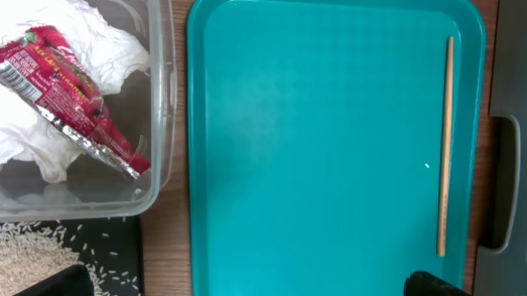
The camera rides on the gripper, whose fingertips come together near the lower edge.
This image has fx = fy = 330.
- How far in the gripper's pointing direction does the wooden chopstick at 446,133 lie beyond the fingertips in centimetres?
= 26.1
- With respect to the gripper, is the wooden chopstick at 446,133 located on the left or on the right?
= right
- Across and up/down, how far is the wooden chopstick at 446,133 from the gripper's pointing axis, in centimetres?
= right by 21.2 and down by 4.9
